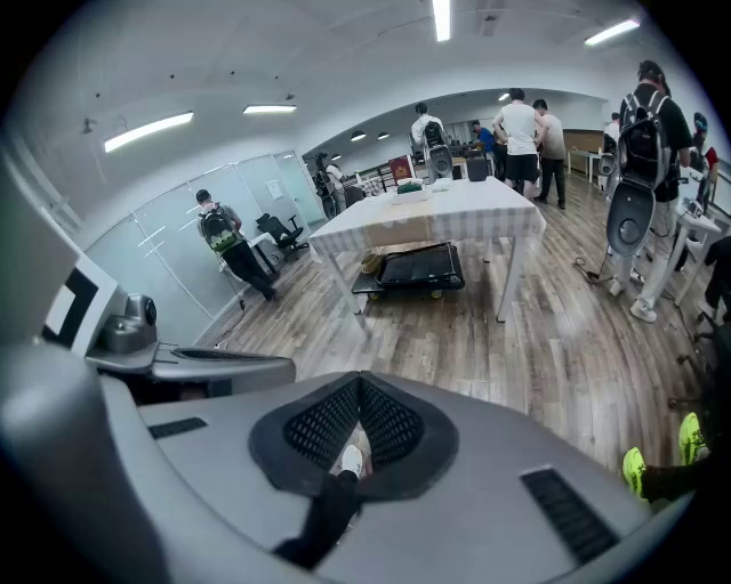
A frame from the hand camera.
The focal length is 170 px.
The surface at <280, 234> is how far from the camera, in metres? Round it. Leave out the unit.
3.3
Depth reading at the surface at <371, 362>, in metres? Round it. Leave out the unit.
1.1
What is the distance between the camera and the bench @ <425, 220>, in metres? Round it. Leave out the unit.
0.7
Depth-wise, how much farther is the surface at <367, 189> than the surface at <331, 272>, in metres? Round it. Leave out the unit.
2.3
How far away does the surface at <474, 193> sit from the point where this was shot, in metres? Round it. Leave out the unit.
0.8
